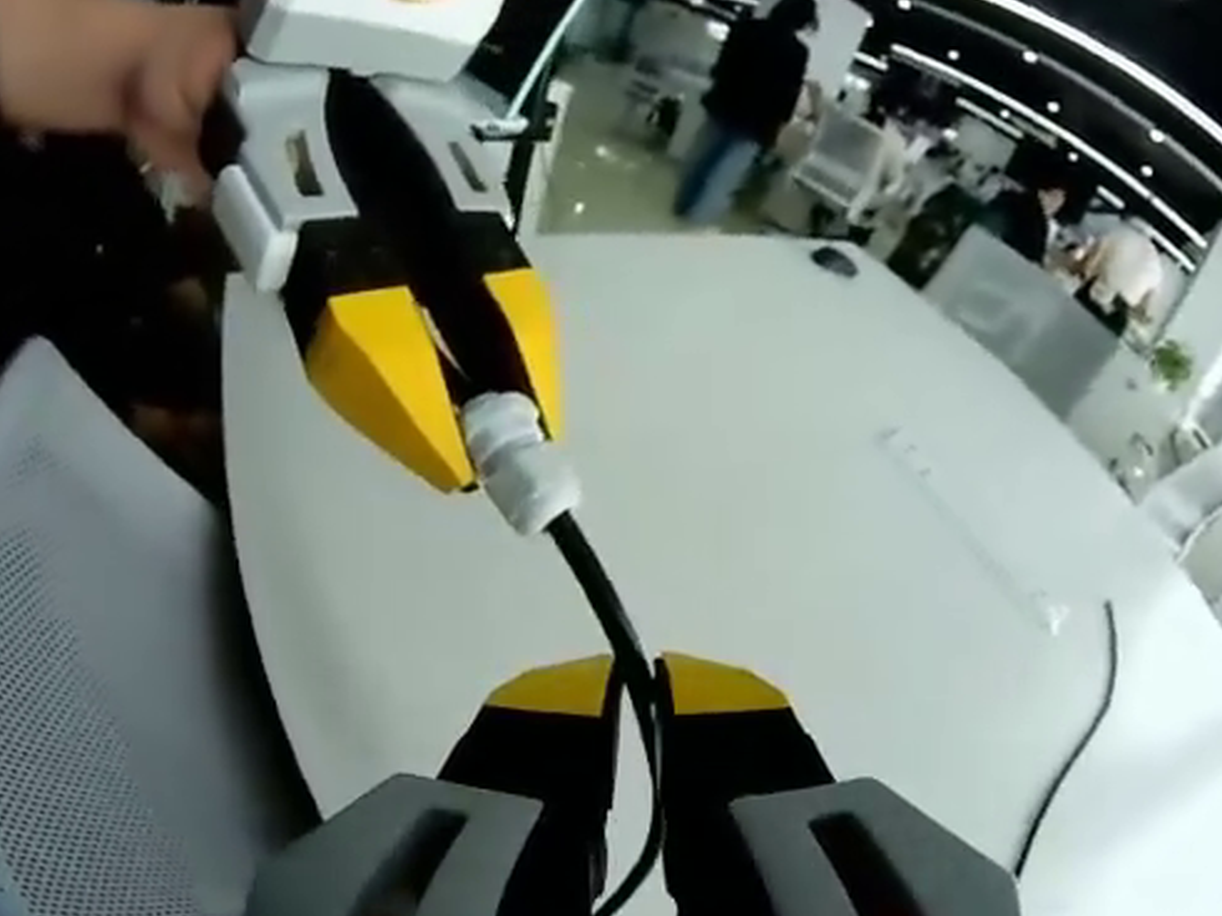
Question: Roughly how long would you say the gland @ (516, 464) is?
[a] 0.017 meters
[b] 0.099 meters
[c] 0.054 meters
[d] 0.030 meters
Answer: [d]

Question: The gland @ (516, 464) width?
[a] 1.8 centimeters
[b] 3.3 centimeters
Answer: [a]

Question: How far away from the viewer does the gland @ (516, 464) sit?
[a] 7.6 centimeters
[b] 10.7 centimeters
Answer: [b]

